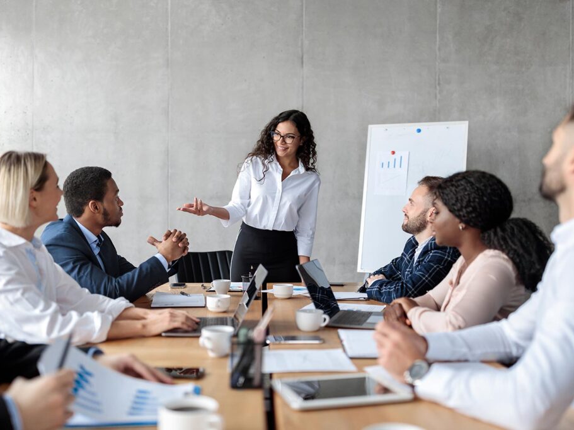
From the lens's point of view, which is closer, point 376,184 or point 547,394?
point 547,394

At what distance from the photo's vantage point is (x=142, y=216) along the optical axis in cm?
552

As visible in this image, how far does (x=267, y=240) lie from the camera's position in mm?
4045

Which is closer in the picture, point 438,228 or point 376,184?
point 438,228

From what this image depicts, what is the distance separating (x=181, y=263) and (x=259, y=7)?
2.73 metres

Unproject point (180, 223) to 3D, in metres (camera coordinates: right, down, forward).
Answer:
(-1.02, 0.08, 5.55)

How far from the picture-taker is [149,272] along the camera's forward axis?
105 inches

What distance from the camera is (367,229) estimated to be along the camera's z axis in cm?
518

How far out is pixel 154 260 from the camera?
2.71m

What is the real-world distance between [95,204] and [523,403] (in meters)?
2.25

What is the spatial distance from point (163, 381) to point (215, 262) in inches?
112

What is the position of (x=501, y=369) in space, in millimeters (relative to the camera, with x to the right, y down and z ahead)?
(588, 424, 1603)

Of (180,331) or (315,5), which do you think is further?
(315,5)

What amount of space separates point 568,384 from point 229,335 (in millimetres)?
941

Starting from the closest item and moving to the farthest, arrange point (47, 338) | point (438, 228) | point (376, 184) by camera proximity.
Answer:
point (47, 338) < point (438, 228) < point (376, 184)

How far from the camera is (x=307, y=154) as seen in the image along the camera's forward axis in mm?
4222

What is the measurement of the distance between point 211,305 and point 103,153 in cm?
346

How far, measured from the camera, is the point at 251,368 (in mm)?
1379

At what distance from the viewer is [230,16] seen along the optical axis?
5.45 m

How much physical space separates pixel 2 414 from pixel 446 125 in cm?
458

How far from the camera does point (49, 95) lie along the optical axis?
5459mm

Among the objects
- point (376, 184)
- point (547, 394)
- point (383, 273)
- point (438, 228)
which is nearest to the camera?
point (547, 394)

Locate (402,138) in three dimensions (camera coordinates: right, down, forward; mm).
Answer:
(1018, -673, 5139)
